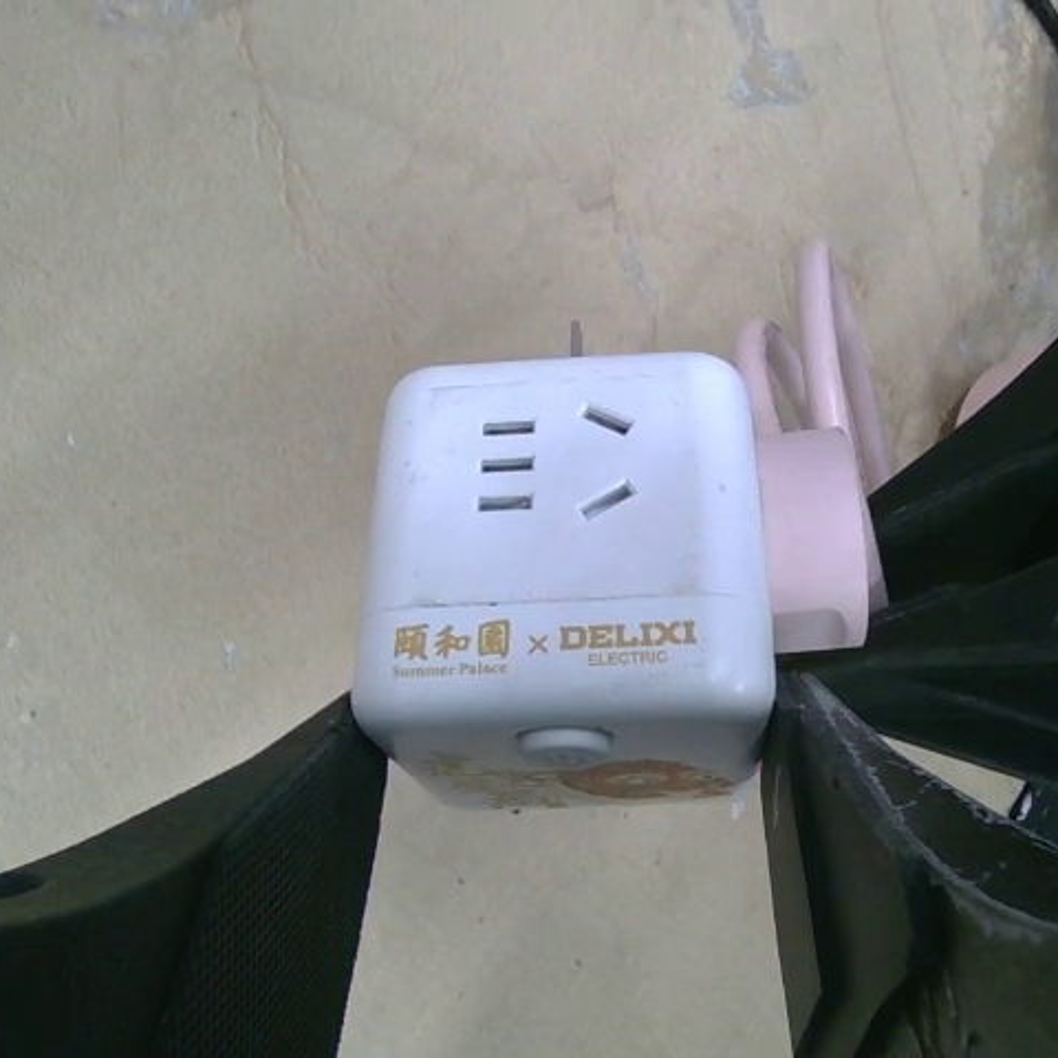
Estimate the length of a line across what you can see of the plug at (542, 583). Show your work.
Real span ≈ 5.4 cm
Edge pixels: (365, 593), (765, 571)
Span in the image = sqrt((765 - 365)^2 + (593 - 571)^2) = 401 px
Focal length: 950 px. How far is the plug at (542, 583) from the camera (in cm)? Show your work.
Distance from the camera = focal length * real span / span in the image = 950 * 5.4 / 401 = 12.8 cm
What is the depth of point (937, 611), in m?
0.160
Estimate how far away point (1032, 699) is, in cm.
16.9
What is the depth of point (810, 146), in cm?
30.3
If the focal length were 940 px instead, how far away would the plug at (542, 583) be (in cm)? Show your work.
Distance from the camera = focal length * real span / span in the image = 940 * 5.4 / 401 = 12.7 cm
